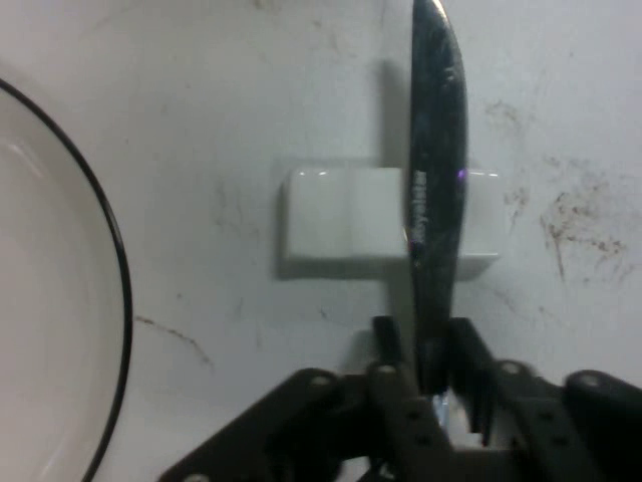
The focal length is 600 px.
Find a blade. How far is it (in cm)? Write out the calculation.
Pixel: (437, 102)
Opposite edges: (409, 196), (463, 197)
Size in the image = sqrt((463 - 409)^2 + (197 - 196)^2) = 54 px
True size: about 1.7 cm
Depth = focal length * true size / size in the image = 600 * 1.7 / 54 = 18.9 cm
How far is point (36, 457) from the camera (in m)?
0.196
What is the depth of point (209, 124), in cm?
21.1
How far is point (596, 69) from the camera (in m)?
0.218
